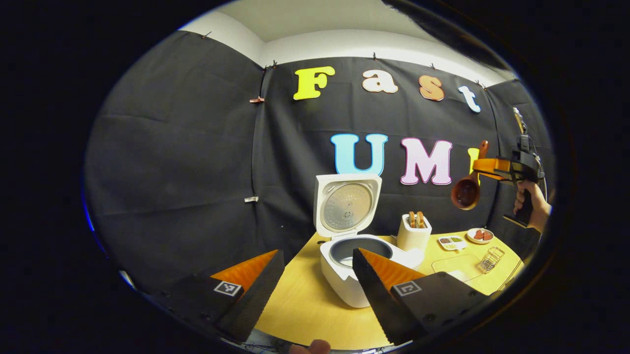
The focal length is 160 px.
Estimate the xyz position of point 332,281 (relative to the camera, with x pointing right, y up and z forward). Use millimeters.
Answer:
(52, -359, 385)

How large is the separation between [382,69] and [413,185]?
92.4cm

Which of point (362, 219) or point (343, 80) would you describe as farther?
point (343, 80)

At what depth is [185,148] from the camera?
516 mm

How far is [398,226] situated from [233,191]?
0.990 metres

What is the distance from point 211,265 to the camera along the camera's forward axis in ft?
1.888

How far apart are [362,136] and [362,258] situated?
2.759 feet

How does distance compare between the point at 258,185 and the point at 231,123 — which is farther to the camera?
the point at 258,185

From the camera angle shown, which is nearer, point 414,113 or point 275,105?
point 414,113

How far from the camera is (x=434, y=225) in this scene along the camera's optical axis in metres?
0.743

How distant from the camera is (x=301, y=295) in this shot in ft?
1.187

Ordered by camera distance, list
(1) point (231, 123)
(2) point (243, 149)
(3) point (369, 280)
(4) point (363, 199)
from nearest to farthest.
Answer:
(3) point (369, 280) → (4) point (363, 199) → (1) point (231, 123) → (2) point (243, 149)

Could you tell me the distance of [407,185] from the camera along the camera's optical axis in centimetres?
79.6

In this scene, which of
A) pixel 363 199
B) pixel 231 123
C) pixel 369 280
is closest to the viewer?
pixel 369 280

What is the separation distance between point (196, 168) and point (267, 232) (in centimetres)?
66.4

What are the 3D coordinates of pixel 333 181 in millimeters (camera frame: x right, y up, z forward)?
(52, -9, 457)

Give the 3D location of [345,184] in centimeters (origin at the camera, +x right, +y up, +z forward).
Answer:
(9.3, -1.8, 47.8)

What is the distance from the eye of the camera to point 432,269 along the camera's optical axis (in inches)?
15.15

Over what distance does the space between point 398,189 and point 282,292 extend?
803mm

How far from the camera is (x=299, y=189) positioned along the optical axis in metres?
0.947

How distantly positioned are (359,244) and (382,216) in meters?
0.388

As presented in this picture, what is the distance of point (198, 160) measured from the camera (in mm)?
590

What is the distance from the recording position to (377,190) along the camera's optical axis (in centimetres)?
52.3
